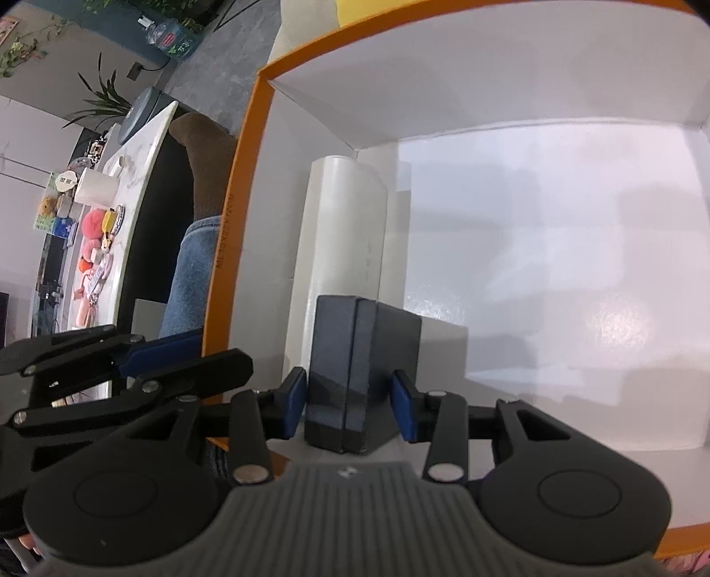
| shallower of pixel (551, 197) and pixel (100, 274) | Pixel (551, 197). |
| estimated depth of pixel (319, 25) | 327 millimetres. |
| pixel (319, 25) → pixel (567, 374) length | 476 millimetres. |
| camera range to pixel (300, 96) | 174 millimetres. |
